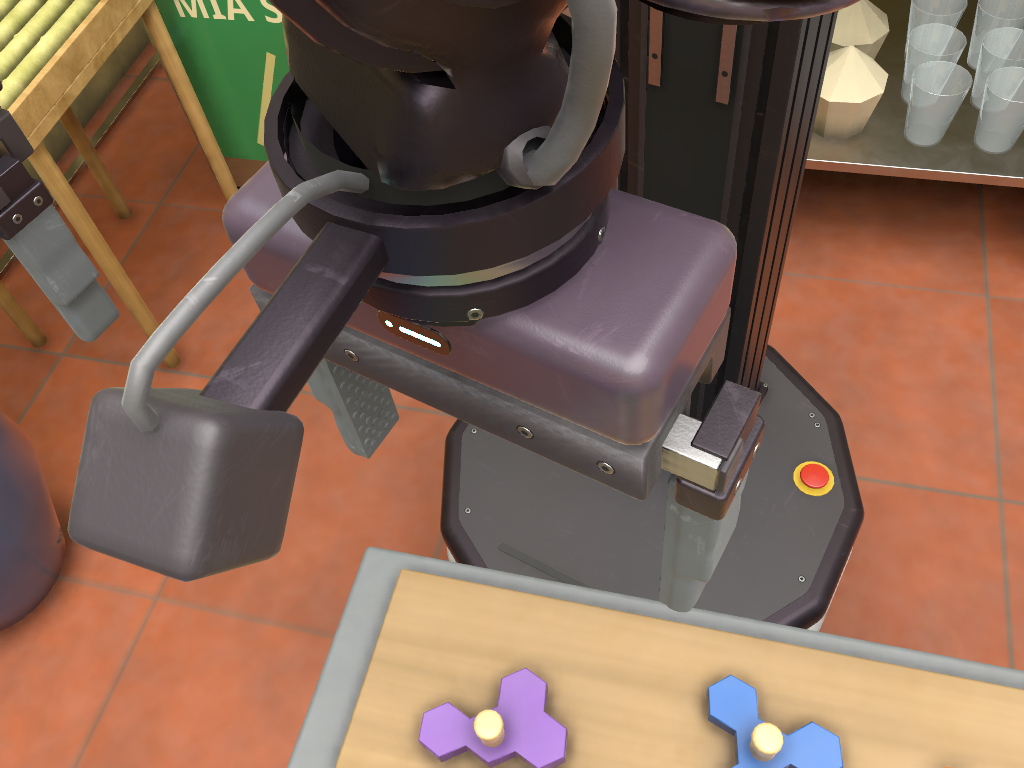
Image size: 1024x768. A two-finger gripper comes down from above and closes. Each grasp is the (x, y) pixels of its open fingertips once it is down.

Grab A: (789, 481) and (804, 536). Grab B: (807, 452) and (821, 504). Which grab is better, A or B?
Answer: B

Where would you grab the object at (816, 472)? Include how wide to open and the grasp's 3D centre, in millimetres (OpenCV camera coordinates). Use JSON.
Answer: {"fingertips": [[790, 469], [838, 486]], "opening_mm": 57, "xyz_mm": [364, 113, 1099]}

